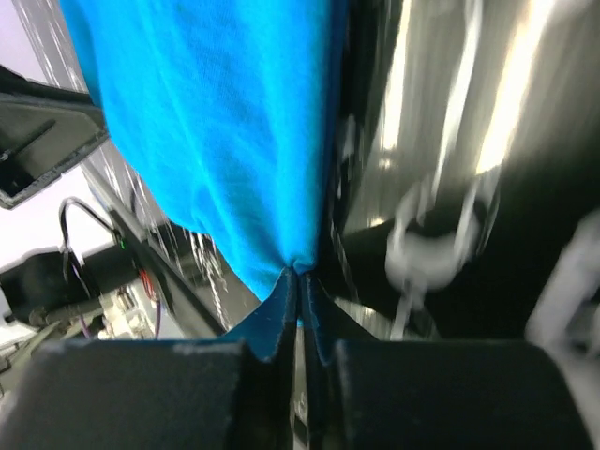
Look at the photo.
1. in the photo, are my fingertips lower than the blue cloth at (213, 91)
Yes.
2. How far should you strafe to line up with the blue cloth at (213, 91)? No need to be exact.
Left: 0.03 meters.
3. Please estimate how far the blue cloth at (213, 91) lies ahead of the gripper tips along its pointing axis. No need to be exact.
0.03 meters.
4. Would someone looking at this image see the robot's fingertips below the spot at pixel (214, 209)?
Yes.
